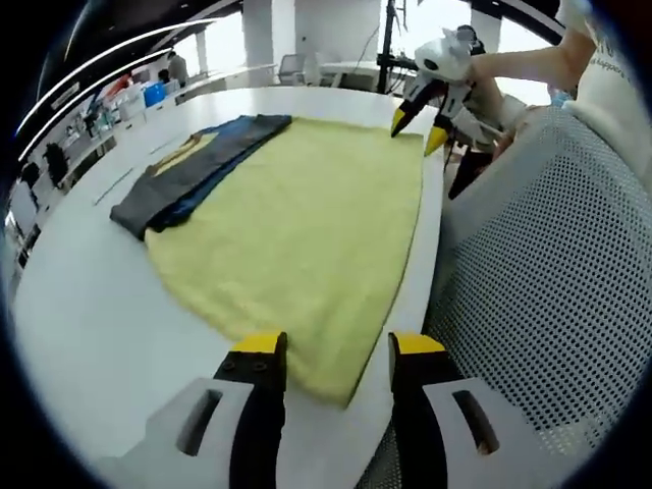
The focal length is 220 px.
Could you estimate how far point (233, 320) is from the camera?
0.416 feet

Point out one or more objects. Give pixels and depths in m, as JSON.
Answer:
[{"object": "shirt", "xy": [295, 223], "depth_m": 0.184}]

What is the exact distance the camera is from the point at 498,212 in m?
0.142

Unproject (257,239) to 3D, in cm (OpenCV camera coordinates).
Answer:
(-6.5, -0.2, 17.1)

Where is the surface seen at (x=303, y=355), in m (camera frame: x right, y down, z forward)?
(-0.019, 0.067, 0.116)

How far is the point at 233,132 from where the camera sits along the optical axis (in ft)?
1.047

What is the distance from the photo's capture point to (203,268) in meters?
0.150

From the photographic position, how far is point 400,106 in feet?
0.919

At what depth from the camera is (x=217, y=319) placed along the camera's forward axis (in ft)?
0.414

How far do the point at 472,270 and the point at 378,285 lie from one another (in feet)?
0.257

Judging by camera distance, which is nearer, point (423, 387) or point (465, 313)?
point (423, 387)

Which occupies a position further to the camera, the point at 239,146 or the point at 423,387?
the point at 239,146

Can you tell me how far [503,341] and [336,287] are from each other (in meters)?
0.116

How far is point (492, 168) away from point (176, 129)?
26.55 inches

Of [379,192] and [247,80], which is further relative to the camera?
[247,80]

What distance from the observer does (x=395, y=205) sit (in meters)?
0.202

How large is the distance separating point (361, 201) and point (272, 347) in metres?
0.155

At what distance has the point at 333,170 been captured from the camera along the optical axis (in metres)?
0.238
